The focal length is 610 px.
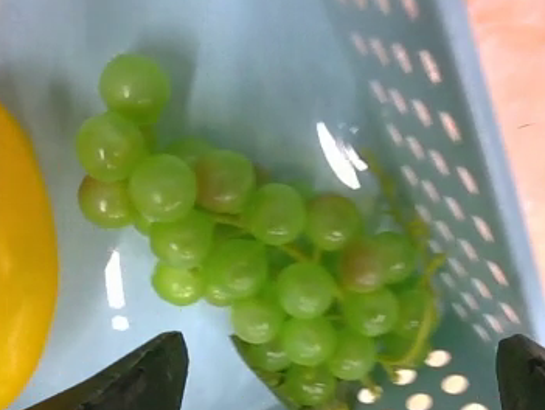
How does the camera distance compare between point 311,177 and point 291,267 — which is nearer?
point 291,267

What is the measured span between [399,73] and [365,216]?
7.4 cm

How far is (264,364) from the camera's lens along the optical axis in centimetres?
20.0

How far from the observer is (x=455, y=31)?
119 mm

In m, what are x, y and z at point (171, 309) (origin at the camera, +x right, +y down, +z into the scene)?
(-0.036, 0.038, 0.221)

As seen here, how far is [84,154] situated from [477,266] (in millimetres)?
113

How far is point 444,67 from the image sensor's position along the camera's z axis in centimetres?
12.7

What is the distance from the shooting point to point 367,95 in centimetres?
19.6

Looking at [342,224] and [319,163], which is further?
[319,163]

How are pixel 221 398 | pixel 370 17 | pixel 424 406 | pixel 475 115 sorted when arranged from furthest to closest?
pixel 221 398 > pixel 424 406 > pixel 370 17 > pixel 475 115

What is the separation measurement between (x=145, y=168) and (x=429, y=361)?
127 mm

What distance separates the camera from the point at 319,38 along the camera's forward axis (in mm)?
196

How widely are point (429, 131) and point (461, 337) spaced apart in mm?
99

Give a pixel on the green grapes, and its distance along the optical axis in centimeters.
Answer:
(283, 281), 19.0 centimeters

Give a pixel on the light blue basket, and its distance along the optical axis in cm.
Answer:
[370,39], 16.5 cm

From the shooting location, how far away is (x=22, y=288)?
0.169 m

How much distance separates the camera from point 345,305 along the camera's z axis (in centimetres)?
19.6

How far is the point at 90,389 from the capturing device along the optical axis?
0.358ft

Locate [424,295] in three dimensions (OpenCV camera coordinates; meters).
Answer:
(0.054, 0.032, 0.208)
